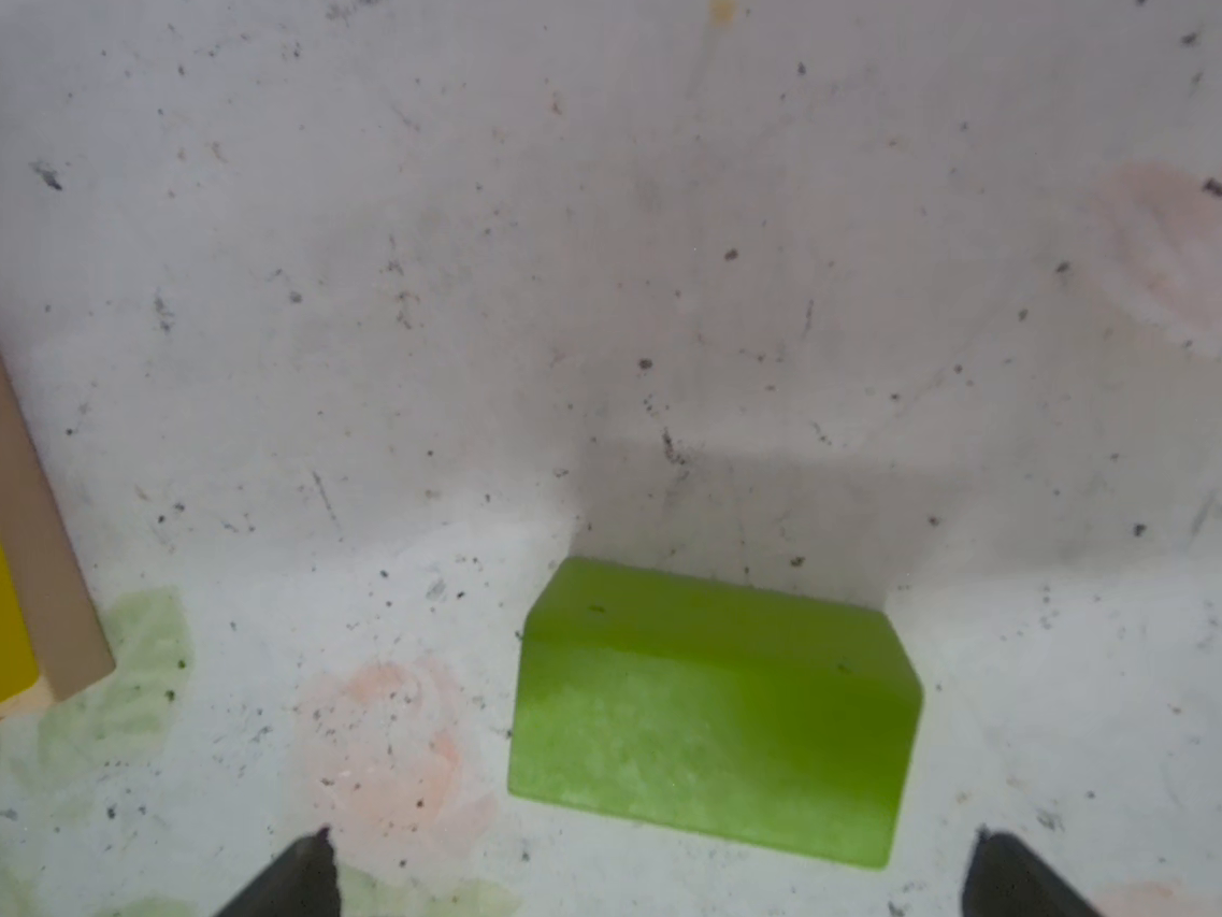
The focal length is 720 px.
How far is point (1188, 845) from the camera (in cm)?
13.6
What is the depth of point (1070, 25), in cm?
11.3
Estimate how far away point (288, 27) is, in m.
0.12
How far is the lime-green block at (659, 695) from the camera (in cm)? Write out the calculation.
Actual span ≈ 5.9 cm
Edge pixels: (519, 667), (912, 748)
Apparent span = √((912 − 519)² + (748 − 667)²) = 401 px
Depth = focal length × actual span / apparent span = 720 × 5.9 / 401 = 10.6 cm
